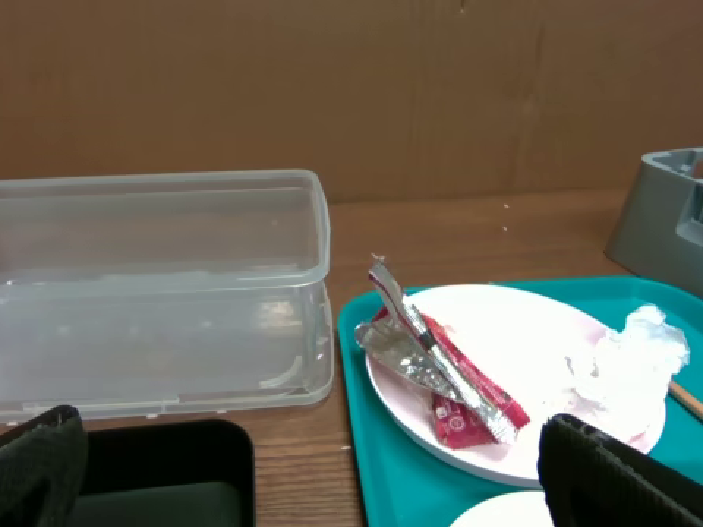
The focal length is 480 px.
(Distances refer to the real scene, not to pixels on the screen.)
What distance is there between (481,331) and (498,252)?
15.8 cm

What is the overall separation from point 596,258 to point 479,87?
0.238 metres

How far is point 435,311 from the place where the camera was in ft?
1.274

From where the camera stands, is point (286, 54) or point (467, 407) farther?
point (286, 54)

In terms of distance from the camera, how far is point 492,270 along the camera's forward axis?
482 millimetres

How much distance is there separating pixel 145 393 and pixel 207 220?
0.571ft

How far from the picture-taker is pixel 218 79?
52.4 centimetres

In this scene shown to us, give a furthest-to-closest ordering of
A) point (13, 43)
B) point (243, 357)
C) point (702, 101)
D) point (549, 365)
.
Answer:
point (702, 101) → point (13, 43) → point (549, 365) → point (243, 357)

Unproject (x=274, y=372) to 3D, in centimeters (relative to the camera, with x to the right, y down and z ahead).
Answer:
(-5.1, 7.2, 30.9)

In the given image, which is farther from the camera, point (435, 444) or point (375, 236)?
point (375, 236)

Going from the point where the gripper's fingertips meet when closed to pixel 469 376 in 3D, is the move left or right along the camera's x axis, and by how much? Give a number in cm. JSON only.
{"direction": "right", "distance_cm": 7.6}

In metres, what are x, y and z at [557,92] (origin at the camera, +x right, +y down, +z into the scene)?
(0.249, -0.208, 0.597)

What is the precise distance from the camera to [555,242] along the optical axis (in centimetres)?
53.5

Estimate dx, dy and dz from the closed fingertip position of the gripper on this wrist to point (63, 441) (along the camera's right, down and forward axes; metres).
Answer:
(-0.045, -0.001, -0.011)

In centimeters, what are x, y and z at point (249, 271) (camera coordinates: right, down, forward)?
(-9.9, 0.8, 45.7)

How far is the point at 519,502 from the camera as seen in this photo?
8.17 inches

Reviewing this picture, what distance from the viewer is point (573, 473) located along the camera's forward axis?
0.087m

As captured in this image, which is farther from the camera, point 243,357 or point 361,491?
point 243,357

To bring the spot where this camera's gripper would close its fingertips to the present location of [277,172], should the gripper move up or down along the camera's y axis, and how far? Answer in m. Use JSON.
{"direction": "up", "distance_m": 0.113}

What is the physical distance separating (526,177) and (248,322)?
49.2cm

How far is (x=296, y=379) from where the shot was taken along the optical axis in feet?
1.036

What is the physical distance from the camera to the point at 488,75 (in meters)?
0.572

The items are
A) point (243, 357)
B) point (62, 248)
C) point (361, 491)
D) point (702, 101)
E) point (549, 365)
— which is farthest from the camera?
point (702, 101)

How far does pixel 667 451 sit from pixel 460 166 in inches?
16.12

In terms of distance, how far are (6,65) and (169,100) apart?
0.561 ft

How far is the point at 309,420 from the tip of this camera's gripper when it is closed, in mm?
226

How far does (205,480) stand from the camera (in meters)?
0.261
